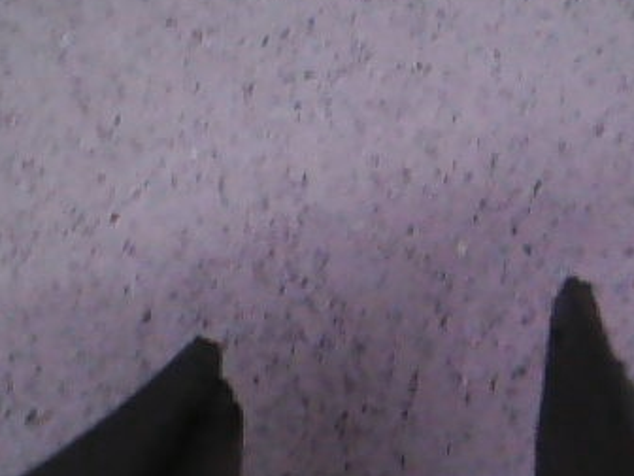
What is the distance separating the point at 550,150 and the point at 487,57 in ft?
0.12

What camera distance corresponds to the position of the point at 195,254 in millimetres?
280

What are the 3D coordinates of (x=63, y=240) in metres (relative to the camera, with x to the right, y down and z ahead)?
(-0.074, 0.001, 0.283)

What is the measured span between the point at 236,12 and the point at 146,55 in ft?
0.10

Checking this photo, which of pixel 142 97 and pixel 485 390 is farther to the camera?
pixel 142 97

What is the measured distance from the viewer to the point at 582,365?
0.368ft

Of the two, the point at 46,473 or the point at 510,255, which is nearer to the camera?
the point at 46,473

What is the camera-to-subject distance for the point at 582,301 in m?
0.12

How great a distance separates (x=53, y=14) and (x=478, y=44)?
137 mm

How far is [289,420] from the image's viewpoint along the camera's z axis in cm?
26.5

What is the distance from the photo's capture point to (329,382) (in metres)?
0.27

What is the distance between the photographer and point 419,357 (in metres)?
0.27

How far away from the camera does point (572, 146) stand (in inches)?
11.13

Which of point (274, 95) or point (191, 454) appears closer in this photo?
point (191, 454)

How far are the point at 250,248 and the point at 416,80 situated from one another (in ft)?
0.25

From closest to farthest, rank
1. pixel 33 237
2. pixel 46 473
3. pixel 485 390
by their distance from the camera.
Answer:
pixel 46 473 < pixel 485 390 < pixel 33 237

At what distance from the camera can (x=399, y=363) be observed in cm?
26.7

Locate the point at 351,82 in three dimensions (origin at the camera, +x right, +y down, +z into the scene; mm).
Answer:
(11, -50, 293)

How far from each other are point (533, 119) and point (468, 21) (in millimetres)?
40

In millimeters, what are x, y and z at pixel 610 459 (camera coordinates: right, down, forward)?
(31, 24, 98)

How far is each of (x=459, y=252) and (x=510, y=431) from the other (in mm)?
54

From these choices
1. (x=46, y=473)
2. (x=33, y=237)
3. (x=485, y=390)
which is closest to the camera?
(x=46, y=473)

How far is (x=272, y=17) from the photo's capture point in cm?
30.1
